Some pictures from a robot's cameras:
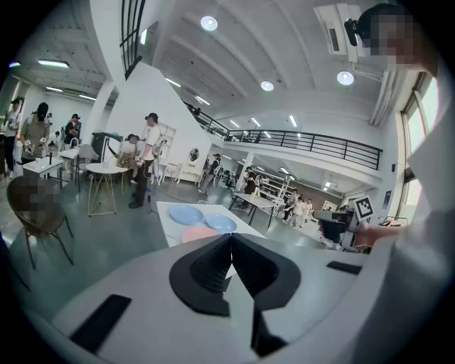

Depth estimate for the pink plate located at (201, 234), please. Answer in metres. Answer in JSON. {"estimate_m": 0.57}
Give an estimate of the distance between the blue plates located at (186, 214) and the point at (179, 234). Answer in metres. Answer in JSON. {"estimate_m": 0.24}
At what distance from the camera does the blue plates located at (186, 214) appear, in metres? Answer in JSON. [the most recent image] {"estimate_m": 0.77}
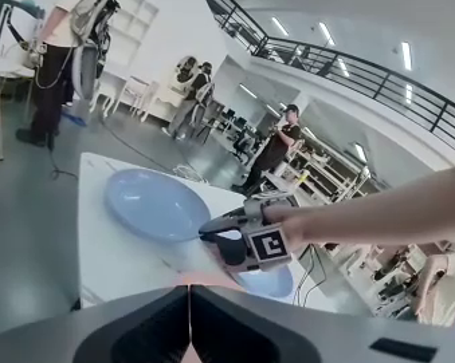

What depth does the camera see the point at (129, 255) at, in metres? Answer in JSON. {"estimate_m": 0.31}
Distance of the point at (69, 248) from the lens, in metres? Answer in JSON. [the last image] {"estimate_m": 0.92}
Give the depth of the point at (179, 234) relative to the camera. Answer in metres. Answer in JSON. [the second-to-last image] {"estimate_m": 0.53}
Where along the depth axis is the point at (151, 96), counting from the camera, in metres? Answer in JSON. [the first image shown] {"estimate_m": 2.56}
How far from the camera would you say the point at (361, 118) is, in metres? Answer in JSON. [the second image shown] {"estimate_m": 3.71}
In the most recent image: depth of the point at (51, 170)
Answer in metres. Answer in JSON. {"estimate_m": 1.23}
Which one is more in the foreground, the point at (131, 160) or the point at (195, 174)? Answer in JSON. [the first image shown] {"estimate": "point at (131, 160)"}
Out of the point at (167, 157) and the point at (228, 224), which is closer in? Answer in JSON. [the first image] {"estimate": "point at (228, 224)"}
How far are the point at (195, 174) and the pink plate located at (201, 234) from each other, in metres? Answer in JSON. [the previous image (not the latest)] {"estimate_m": 4.32}
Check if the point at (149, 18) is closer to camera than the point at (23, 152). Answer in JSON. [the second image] {"estimate": false}
